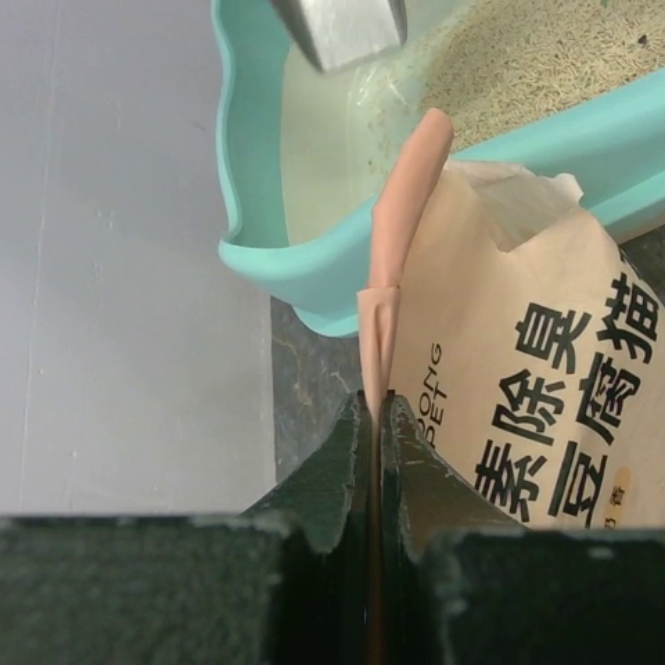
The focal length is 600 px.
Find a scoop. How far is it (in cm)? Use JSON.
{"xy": [345, 31], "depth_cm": 32.5}
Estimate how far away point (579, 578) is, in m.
0.032
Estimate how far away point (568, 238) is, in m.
0.209
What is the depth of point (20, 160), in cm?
54.7
